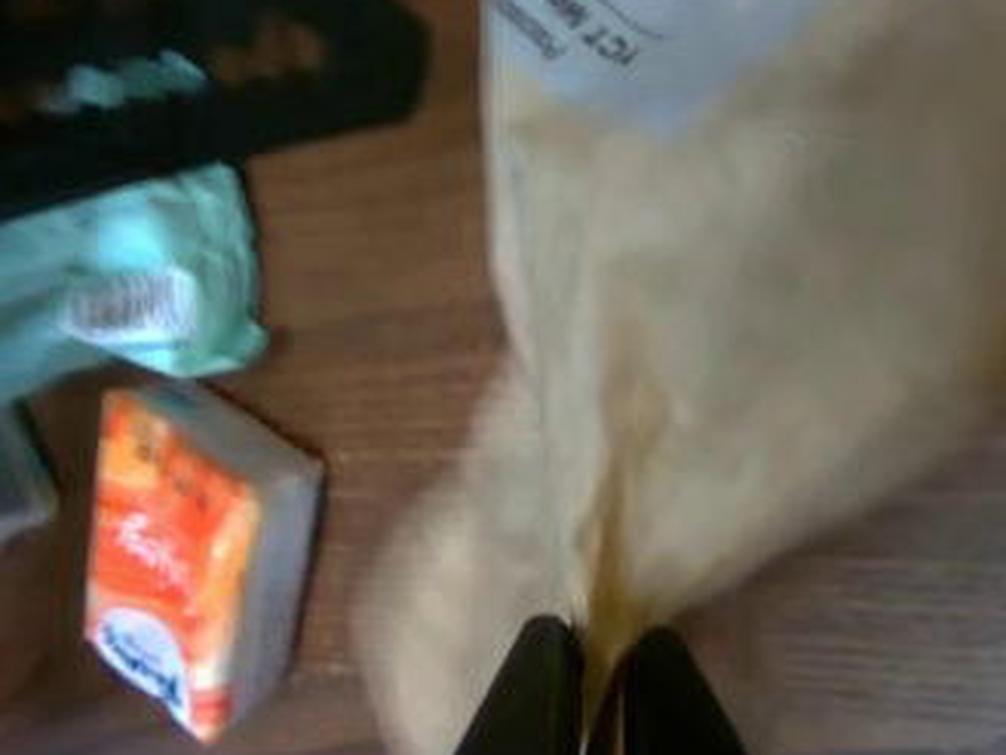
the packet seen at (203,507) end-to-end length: 8 centimetres.
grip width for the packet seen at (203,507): 5 centimetres.
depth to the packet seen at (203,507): 22 centimetres.
